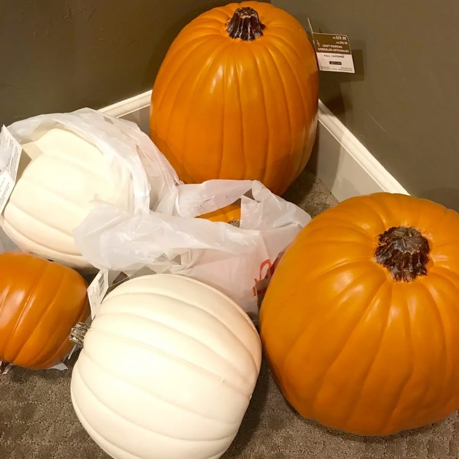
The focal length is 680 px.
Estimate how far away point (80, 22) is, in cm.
109.4
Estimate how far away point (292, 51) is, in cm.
103.6
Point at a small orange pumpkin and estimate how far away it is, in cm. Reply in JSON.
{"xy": [224, 214], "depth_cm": 112.5}
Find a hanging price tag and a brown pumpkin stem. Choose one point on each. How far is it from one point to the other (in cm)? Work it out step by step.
Hanging price tag: at (332, 52), depth ~ 112.7 cm
Brown pumpkin stem: at (403, 253), depth ~ 82.6 cm
Gap in the image plane ~ 32.5 cm
Depth gap = 112.7 - 82.6 = 30.1 cm
Distance = sqrt(gap in the image plane**2 + depth gap**2) = sqrt(32.5**2 + 30.1**2) = 44.3 cm
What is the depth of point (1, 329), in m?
0.99
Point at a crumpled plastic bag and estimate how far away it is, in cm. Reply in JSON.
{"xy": [194, 235], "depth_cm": 102.1}
